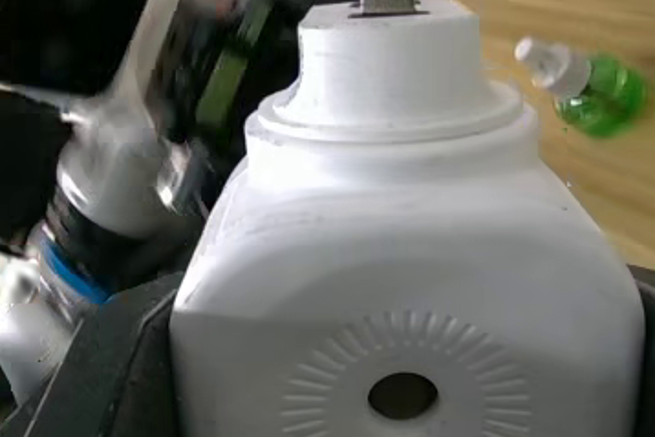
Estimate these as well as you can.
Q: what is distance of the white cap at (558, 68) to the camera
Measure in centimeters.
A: Approx. 39.4 centimeters
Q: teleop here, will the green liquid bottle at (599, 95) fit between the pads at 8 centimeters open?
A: Yes
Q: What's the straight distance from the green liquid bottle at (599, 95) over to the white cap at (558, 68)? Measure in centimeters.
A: Approx. 3.0 centimeters
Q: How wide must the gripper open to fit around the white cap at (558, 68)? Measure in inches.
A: Approx. 1.0 inches
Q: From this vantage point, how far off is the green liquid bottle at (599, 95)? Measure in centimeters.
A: Approx. 40.3 centimeters
